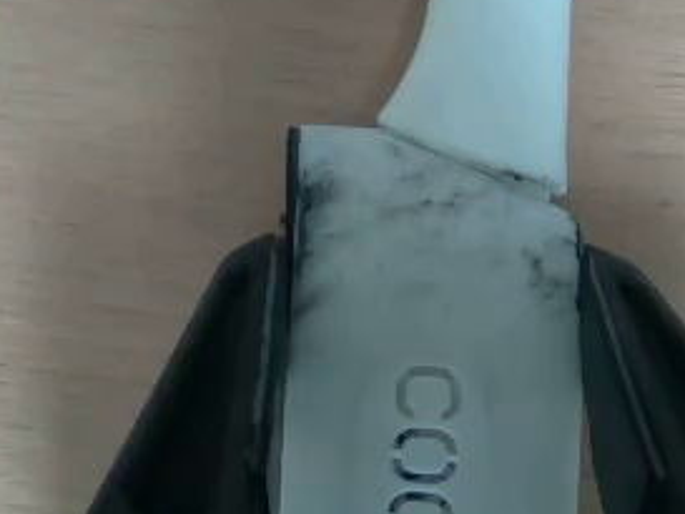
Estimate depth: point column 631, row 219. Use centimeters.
13.1

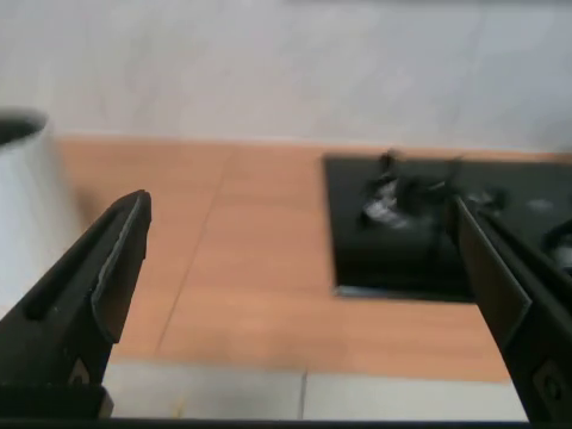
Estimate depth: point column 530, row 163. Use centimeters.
78.1

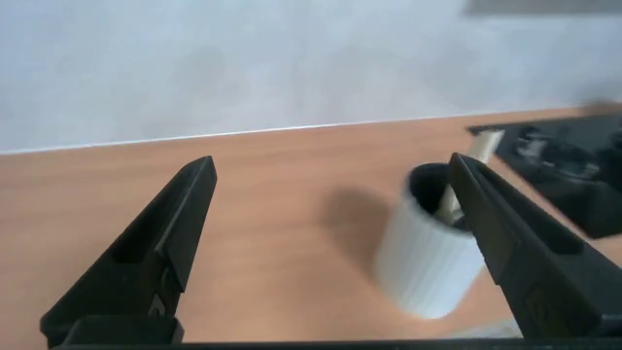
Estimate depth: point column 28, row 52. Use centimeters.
61.6

